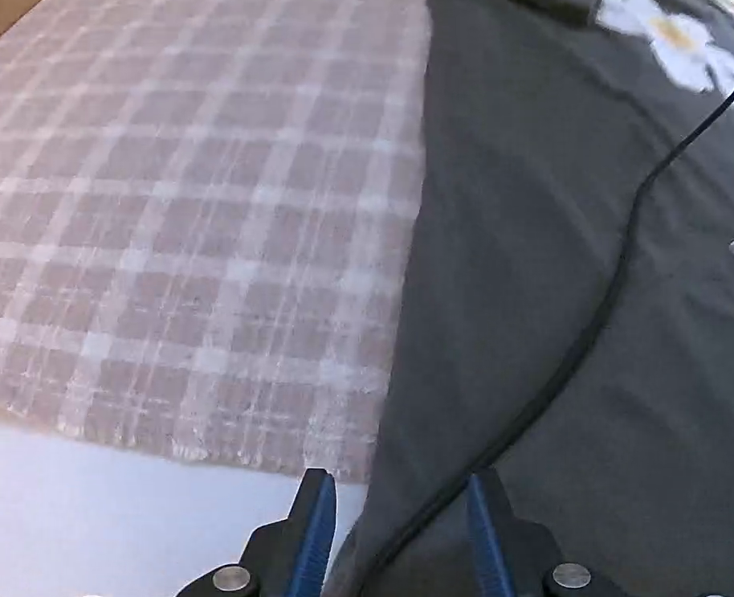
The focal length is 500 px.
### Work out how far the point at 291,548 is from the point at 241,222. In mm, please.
Just about 146 mm.

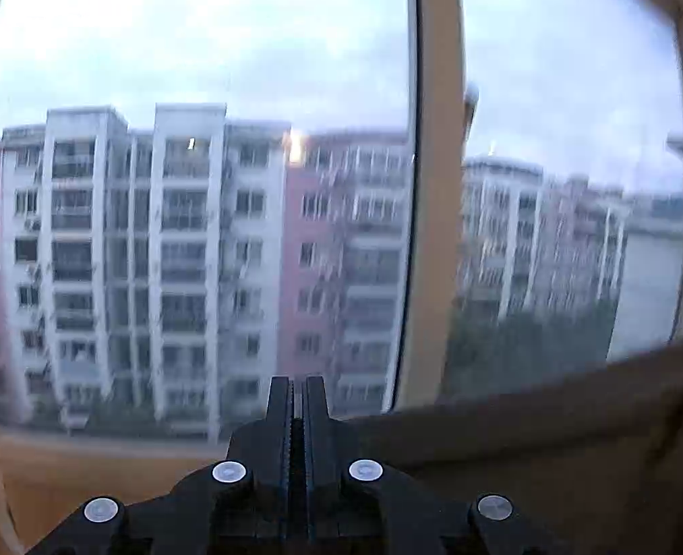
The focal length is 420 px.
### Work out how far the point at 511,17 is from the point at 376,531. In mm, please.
Just about 705 mm.

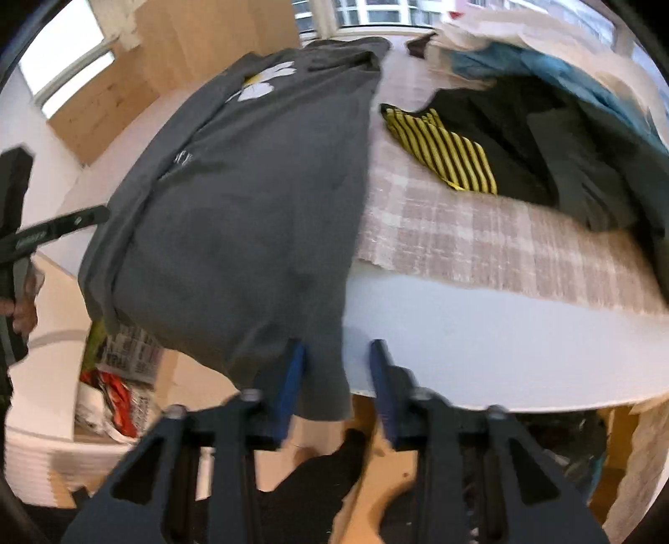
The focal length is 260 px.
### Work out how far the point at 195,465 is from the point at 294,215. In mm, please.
Just about 149 mm.

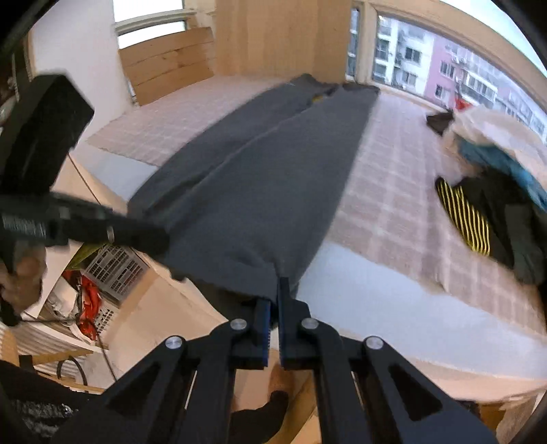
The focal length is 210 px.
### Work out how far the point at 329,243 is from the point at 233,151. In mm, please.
Just about 160 mm.

